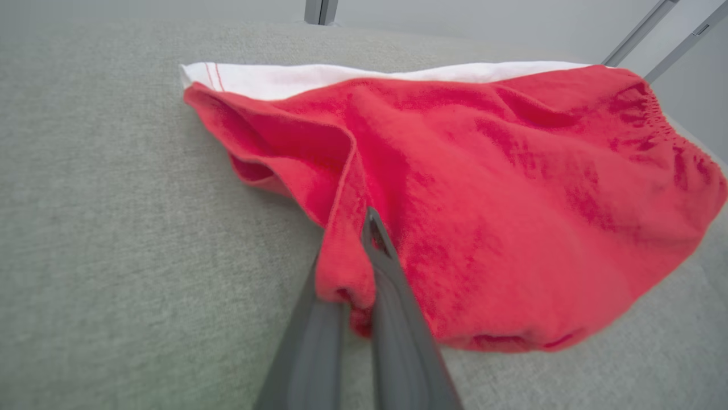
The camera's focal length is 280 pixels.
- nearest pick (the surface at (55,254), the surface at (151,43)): the surface at (55,254)
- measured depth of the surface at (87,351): 7.6 cm
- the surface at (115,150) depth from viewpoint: 11.5 cm
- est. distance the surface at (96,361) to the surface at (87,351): 0.4 cm
